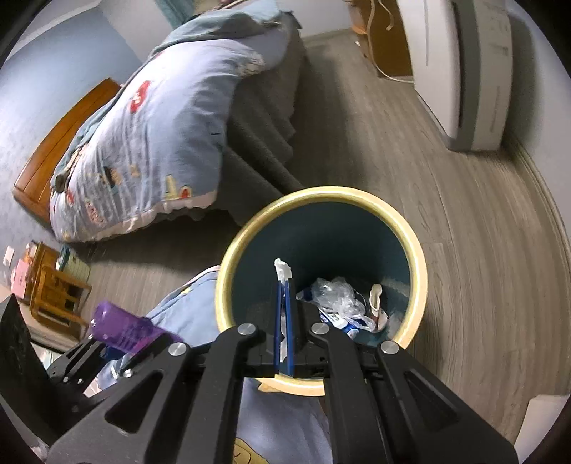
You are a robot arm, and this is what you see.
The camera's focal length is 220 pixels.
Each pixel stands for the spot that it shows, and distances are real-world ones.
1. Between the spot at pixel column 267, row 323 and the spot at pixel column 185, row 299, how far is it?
about 0.299 m
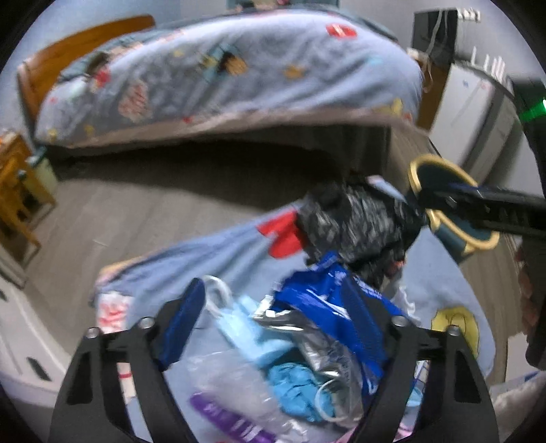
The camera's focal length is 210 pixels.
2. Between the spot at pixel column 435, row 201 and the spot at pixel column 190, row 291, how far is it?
about 0.175 m
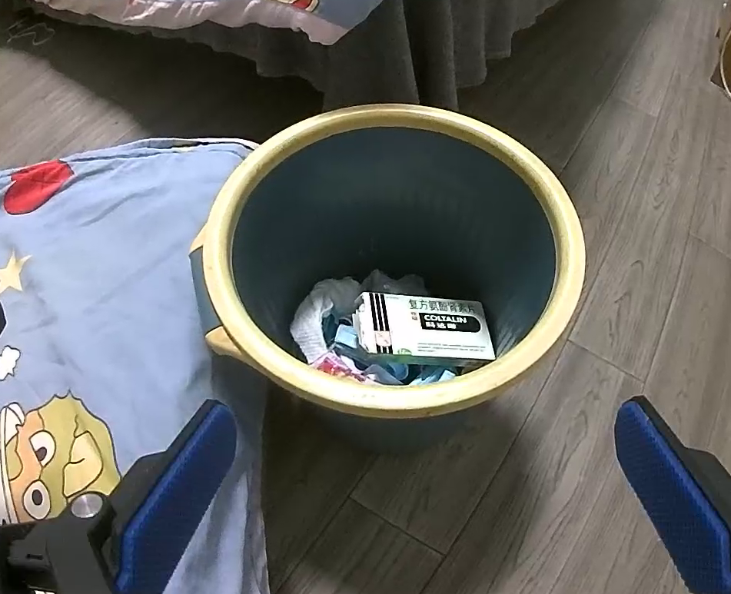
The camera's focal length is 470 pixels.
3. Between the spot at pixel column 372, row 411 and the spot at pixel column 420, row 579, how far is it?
about 0.286 m
